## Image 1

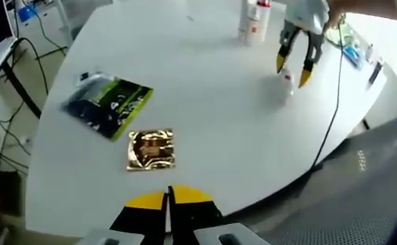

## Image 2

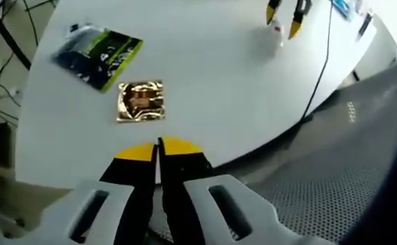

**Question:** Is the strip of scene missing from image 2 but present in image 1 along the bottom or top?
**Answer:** top

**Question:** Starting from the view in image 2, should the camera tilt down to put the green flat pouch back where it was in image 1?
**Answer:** no

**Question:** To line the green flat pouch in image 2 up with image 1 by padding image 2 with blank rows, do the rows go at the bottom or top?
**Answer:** top

